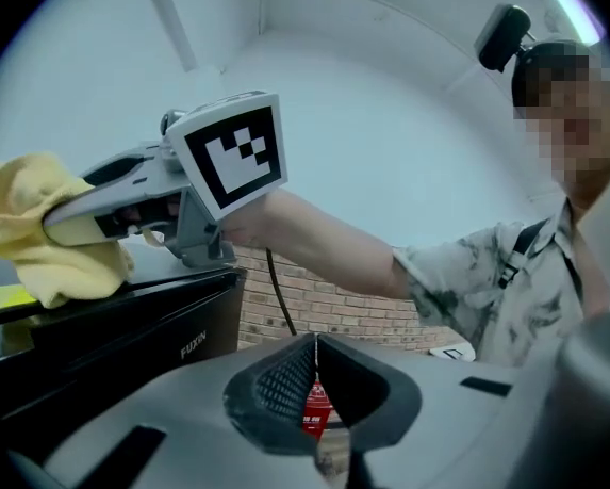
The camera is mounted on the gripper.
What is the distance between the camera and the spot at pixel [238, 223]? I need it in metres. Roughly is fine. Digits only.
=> 0.15
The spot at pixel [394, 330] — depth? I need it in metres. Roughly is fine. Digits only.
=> 0.89
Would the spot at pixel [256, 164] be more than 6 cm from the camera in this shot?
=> Yes
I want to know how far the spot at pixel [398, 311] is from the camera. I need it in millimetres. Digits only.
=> 897
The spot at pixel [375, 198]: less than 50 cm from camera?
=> No
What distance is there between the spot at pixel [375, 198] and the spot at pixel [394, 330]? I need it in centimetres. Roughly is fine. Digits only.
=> 85
